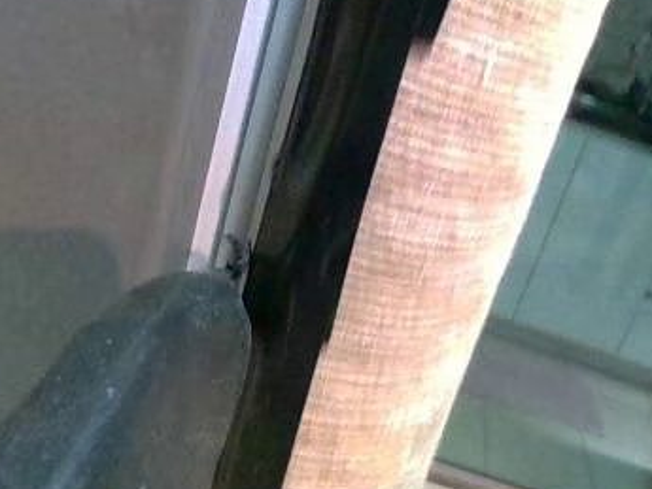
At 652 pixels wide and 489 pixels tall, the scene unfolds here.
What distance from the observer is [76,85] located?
3.93 inches

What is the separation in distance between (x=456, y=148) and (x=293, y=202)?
0.02 m

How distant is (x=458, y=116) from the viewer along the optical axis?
92mm

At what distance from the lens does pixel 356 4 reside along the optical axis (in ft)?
0.30

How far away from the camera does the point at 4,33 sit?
3.85 inches

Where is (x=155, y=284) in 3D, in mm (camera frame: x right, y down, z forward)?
(-16, 4, 77)

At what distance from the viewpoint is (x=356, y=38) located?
0.300 feet

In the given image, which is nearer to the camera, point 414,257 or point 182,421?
point 182,421

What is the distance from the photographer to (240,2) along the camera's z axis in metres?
0.09

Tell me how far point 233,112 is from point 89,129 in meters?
0.02

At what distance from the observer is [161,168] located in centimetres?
10.0

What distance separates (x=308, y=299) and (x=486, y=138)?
0.107 ft

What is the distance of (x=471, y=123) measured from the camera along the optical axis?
0.09m

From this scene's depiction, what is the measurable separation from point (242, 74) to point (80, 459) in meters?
0.04

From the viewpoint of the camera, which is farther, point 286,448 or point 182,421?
point 286,448

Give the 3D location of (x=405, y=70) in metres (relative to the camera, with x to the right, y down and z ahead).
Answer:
(0.009, -0.021, 0.092)

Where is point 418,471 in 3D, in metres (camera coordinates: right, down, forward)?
(0.015, 0.036, 0.124)

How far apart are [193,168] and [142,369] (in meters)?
0.03

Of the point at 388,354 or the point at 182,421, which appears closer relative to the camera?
the point at 182,421

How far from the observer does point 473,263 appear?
0.346ft

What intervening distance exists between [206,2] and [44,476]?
0.05 m
